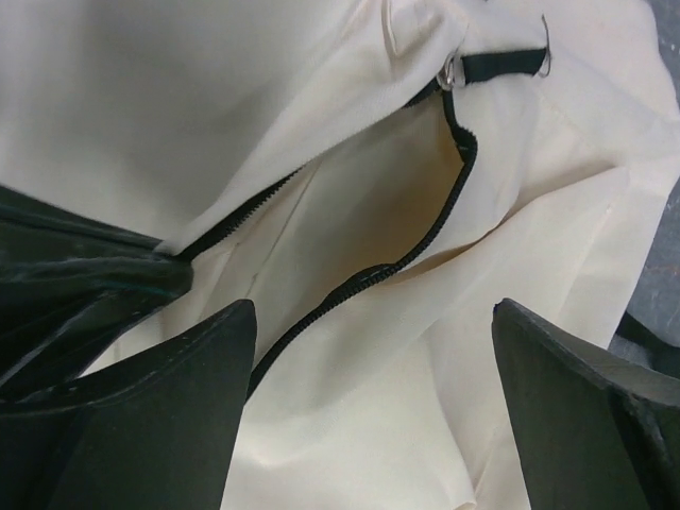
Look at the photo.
<question>Which of pixel (147, 439) and pixel (190, 136) is at the greater distance from the camera?</question>
<answer>The more distant is pixel (190, 136).</answer>
<question>Which of pixel (27, 410) and pixel (293, 475) is at the greater distance from the camera?</question>
<answer>The more distant is pixel (293, 475).</answer>
<question>Which of pixel (151, 279) and pixel (36, 177) is at the greater distance from the camera?</question>
<answer>The more distant is pixel (36, 177).</answer>
<question>What's the distance to pixel (80, 29) from the camera position?</question>
<answer>The camera is 0.160 m from pixel (80, 29).</answer>
<question>How far is pixel (293, 475) located from pixel (190, 136)?</question>
<answer>Just about 0.153 m.</answer>
<question>distance pixel (36, 177) and pixel (80, 29)</question>
<answer>I get 0.053 m.</answer>
